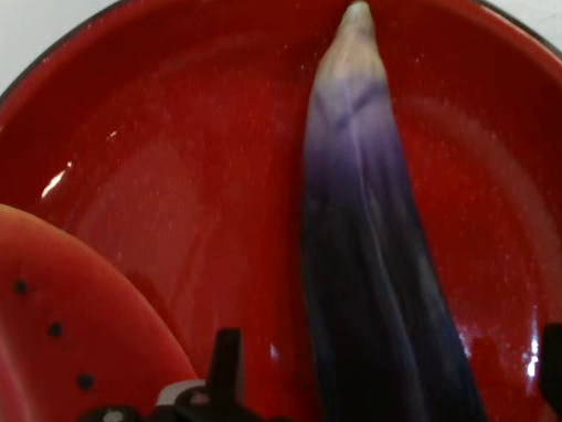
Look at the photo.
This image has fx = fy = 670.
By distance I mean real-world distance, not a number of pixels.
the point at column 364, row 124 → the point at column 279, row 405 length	0.100m.
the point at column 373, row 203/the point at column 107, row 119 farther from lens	The point at column 107, row 119.
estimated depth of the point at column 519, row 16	0.259m.
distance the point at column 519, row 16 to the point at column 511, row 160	0.061m.
